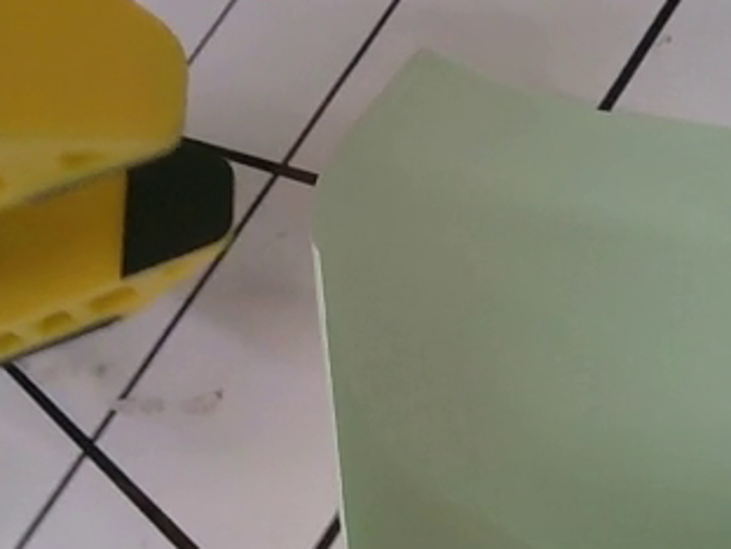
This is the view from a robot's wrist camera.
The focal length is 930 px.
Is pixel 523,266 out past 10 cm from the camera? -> yes
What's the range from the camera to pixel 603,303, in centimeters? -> approximately 18.3 cm
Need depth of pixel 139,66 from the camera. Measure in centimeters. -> approximately 11.7 cm
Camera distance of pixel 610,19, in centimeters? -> approximately 23.0 cm
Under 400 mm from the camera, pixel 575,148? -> yes
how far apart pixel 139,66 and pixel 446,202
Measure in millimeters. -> approximately 119 mm
